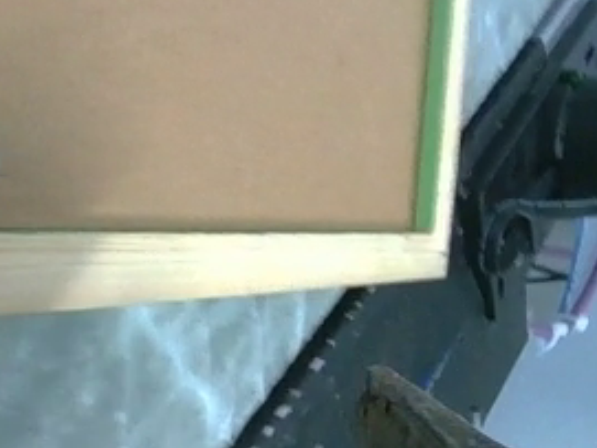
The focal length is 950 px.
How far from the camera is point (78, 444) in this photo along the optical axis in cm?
21.0

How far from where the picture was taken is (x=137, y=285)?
0.194 m

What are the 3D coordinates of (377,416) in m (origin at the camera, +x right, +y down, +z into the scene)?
(0.010, 0.027, 0.133)

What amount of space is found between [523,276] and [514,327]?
2.6 cm

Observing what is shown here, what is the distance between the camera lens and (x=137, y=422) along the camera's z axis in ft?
0.751

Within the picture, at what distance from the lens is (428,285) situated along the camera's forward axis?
1.224ft

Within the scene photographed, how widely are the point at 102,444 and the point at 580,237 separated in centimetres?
38.0

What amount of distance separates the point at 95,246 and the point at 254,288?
0.058 meters

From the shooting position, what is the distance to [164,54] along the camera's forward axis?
0.680 ft

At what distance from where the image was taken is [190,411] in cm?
24.8

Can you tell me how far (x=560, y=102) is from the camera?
44.5 cm

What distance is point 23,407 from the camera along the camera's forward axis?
19.4 cm

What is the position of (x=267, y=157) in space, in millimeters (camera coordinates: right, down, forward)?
(-9, -17, 246)

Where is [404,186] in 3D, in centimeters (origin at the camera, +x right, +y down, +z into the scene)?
(3.3, -1.2, 32.1)

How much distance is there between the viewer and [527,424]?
501 mm
